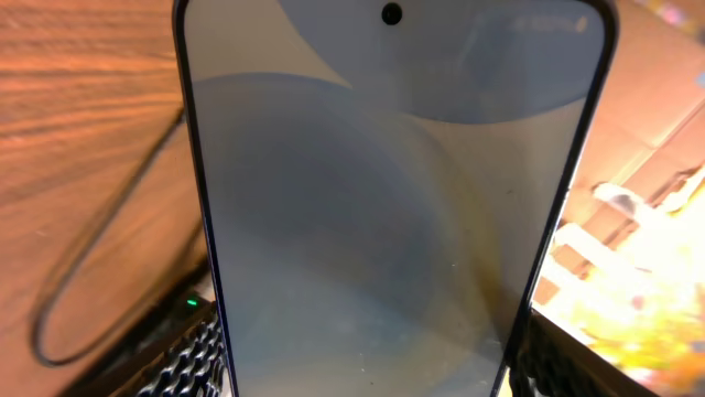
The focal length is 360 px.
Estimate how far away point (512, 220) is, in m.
0.070
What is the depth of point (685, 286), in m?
0.958
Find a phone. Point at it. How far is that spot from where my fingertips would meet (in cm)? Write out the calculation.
Where the fingertips would meet: pixel (349, 326), depth: about 9.5 cm
Phone: pixel (390, 116), depth: about 6.4 cm
Ahead = object depth - fingertip depth = 6.4 - 9.5 = -3.1 cm
Right of the fingertips: about 0.8 cm
Down from the fingertips: about -4.9 cm
Straight-line distance = sqrt(ahead^2 + right^2 + down^2) = sqrt((-3.1)^2 + 0.8^2 + (-4.9)^2) = 5.9 cm
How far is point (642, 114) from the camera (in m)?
0.822
